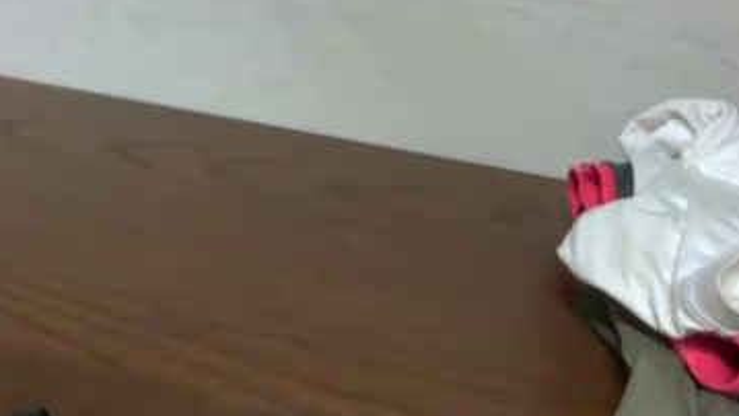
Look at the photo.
extra camera distance pixel x=254, y=40 compared to pixel x=579, y=349:
0.226 metres
pixel x=597, y=392 camera depth:
0.366 metres
depth at pixel x=663, y=347:
0.341 metres
camera depth of pixel x=264, y=324:
0.390 metres
pixel x=400, y=270 distance from lens:
0.455 metres
line length pixel x=670, y=15 to pixel x=264, y=324:
0.399 metres
